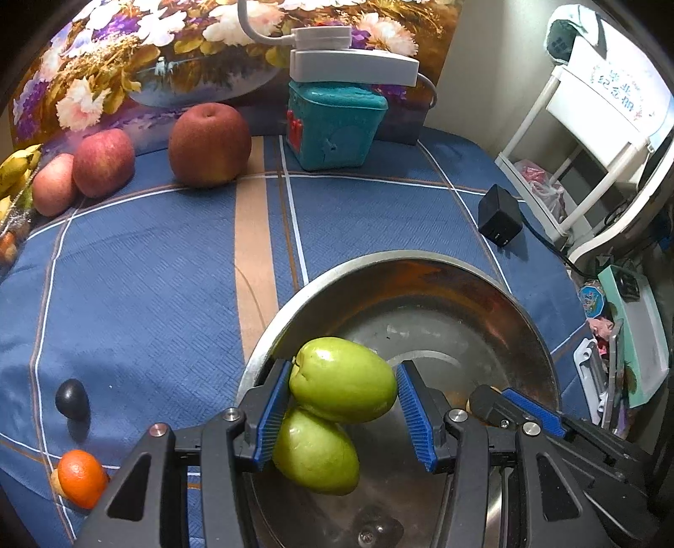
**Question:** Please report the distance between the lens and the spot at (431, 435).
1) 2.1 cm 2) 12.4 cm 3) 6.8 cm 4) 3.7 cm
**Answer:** 3

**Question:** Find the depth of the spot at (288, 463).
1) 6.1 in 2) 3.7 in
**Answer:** 2

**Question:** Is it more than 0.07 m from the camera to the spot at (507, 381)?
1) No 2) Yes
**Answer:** 2

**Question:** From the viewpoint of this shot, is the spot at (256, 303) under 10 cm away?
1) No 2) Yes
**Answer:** 1

